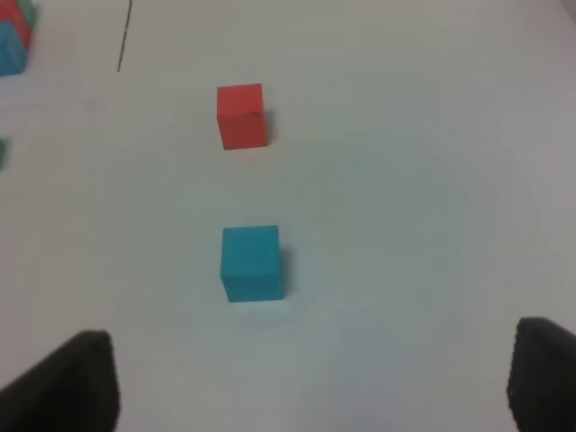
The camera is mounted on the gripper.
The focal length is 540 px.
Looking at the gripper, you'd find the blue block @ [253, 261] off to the left in this shot.
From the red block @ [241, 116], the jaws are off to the right as seen in the photo.
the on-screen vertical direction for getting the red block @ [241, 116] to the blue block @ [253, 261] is down
